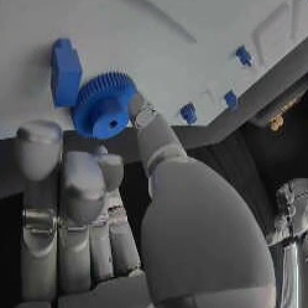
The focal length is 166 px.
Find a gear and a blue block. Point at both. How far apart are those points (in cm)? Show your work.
Gear: pixel (105, 104), depth ≈ 11.9 cm
Blue block: pixel (66, 72), depth ≈ 6.6 cm
Gap in the image plane ≈ 0.9 cm
Depth gap = 11.9 - 6.6 = 5.3 cm
Distance = √(gap in the image plane² + depth gap²) = √(0.9² + 5.3²) = 5.4 cm
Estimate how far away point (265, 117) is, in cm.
110.3
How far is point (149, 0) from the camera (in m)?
0.067
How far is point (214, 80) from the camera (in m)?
0.196
